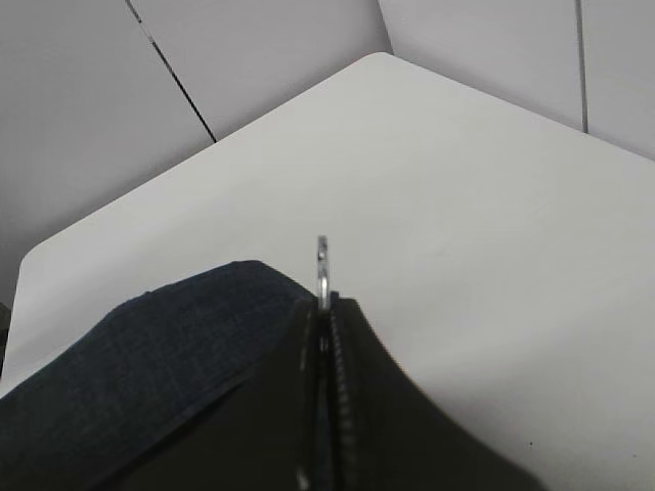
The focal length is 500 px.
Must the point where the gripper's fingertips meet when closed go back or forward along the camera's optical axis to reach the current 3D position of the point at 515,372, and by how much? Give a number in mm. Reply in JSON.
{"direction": "forward", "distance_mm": 214}

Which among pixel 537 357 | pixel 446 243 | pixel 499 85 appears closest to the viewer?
pixel 537 357

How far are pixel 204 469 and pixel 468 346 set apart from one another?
331mm

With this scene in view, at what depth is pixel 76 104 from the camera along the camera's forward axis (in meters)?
0.697

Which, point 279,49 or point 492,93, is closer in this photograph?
point 492,93

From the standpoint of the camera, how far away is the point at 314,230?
1.772ft

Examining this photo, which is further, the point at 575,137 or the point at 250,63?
the point at 250,63

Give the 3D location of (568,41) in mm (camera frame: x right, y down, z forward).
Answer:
(214, -166, 454)

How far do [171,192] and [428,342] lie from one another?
1.647 ft

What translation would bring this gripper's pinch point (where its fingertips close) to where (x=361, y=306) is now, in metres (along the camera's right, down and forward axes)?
(0.029, 0.043, 0.311)

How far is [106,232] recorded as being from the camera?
28.65 inches

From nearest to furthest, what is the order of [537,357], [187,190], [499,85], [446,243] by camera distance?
[537,357], [446,243], [499,85], [187,190]

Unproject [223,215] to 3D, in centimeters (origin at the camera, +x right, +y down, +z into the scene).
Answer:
(-13.5, -1.5, 64.0)

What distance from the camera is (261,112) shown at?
0.822m

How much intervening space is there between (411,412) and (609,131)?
47.8 centimetres

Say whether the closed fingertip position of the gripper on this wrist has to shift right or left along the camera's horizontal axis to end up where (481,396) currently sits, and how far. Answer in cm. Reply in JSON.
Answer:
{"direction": "right", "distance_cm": 10.1}

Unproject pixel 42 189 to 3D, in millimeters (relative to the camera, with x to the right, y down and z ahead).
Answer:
(-419, -55, 740)

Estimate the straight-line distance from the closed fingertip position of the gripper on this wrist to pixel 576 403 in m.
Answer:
0.250

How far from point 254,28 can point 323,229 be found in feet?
1.243

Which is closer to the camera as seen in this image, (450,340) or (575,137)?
(450,340)

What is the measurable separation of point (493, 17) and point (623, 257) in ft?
0.974

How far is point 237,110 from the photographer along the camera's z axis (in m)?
0.801

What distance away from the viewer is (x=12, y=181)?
717 mm

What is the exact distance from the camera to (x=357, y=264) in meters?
0.474

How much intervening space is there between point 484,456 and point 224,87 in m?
0.772

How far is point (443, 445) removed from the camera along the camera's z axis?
64 millimetres

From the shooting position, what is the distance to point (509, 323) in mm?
365
